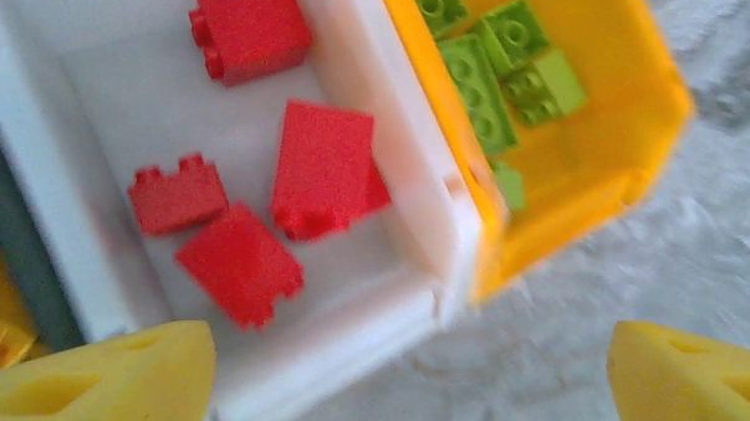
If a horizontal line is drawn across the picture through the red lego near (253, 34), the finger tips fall below it.
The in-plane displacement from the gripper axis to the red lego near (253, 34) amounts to 6.5 cm left and 3.4 cm up.
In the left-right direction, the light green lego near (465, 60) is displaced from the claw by 2.8 cm right.
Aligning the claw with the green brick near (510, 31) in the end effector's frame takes 5.3 cm right and 2.4 cm up.
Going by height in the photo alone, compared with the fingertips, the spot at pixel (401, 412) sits lower.
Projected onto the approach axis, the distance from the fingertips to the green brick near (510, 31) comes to 19.7 cm.
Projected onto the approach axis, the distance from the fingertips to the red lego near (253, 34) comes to 13.4 cm.
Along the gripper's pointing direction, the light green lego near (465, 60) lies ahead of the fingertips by 18.3 cm.
